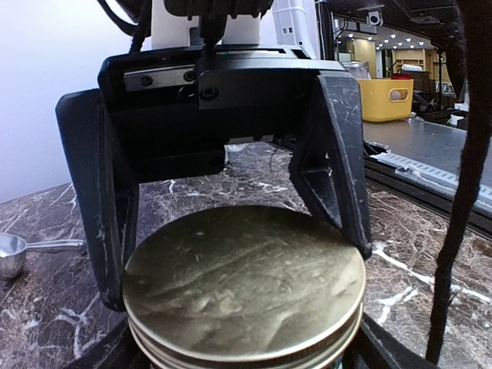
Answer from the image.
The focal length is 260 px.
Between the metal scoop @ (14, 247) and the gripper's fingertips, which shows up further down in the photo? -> the gripper's fingertips
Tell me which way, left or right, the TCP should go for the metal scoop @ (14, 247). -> left
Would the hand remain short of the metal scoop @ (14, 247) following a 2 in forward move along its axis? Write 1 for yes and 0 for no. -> 1
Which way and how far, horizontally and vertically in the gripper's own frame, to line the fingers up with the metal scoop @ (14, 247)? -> 9.3 in left and 2.0 in down
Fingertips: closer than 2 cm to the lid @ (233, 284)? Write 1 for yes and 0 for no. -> 0
